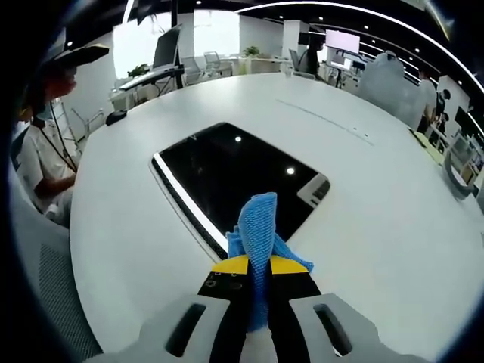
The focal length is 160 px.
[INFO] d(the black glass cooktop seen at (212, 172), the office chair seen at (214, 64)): 414 cm
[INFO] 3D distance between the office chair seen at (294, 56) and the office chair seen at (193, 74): 173 cm
